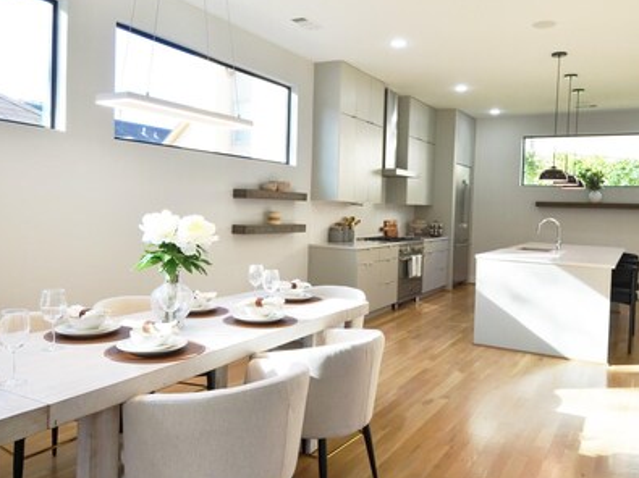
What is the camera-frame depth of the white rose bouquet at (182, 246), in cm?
216.2
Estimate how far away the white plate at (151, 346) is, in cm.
197.1
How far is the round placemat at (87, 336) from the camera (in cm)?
218.0
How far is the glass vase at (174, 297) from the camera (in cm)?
224.8
